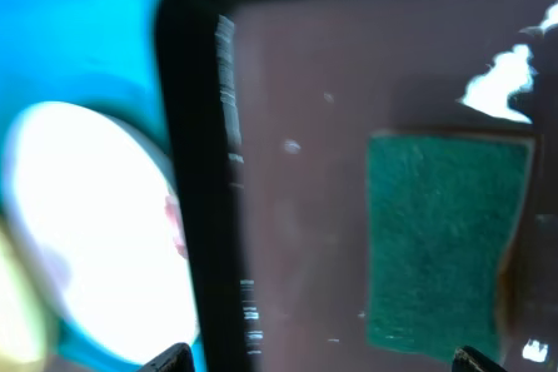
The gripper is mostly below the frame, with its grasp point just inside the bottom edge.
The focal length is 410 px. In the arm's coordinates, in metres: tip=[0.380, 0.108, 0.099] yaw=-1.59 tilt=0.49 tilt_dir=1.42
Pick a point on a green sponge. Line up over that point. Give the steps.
Green sponge: pixel (443, 244)
Going straight down, the gripper lands at: (415, 244)
Offset right in the image ≈ 0.011 m
Offset up in the image ≈ 0.002 m
Image right, in the arm's axes = (cos(yaw), sin(yaw)) = (cos(-1.59), sin(-1.59)) = (-0.019, -1.000)
Image up, in the arm's axes = (-sin(yaw), cos(yaw)) = (1.000, -0.019)
Move = offset right · image right + offset up · image up = 0.011 · (-0.019, -1.000) + 0.002 · (1.000, -0.019) = (0.002, -0.011) m
Target = tip + move = (0.380, 0.108) + (0.002, -0.011) = (0.382, 0.097) m
Distance to move = √(0.002² + (-0.011)²) = 0.011 m
Lined up to begin with (within 0.02 m)? 0.011 < 0.02, so yes
